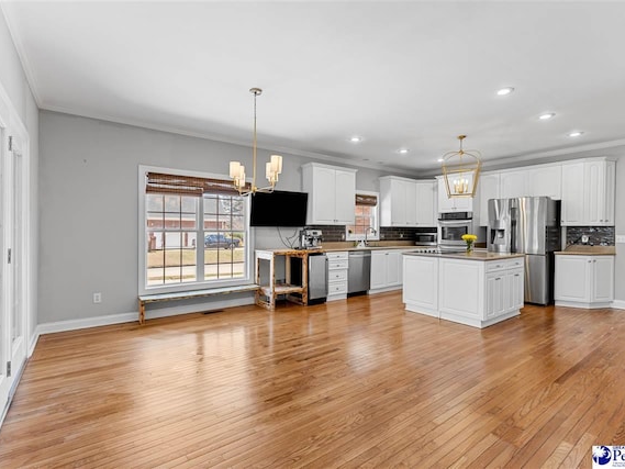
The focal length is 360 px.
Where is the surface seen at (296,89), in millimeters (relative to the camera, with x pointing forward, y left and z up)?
(3663, 171, 1491)

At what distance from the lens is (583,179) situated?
5.82m

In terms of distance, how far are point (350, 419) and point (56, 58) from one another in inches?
147

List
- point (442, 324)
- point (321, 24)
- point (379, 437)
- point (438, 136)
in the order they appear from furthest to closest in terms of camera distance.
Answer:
1. point (438, 136)
2. point (442, 324)
3. point (321, 24)
4. point (379, 437)

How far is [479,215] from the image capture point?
711 centimetres

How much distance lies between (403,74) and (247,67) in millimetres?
1423

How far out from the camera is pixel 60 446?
2.01m

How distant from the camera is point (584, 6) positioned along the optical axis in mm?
2291

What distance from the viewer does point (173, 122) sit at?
15.6ft

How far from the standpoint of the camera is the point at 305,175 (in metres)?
6.42

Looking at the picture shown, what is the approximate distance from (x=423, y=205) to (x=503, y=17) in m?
5.98

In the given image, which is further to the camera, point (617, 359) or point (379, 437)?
point (617, 359)

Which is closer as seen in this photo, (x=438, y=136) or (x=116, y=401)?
(x=116, y=401)

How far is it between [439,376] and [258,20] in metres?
3.08

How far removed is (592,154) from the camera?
6034mm

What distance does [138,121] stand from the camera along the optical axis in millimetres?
4688

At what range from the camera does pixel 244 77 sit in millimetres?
3374

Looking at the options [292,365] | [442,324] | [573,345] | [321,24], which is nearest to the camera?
[321,24]

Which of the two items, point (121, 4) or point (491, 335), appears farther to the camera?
point (491, 335)

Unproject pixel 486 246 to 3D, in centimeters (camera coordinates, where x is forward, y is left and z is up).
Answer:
(731, -354, -25)

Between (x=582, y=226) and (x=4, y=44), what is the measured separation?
777 cm

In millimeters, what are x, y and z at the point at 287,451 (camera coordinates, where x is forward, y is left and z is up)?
(1973, 141, -1204)

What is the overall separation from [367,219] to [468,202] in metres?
2.03
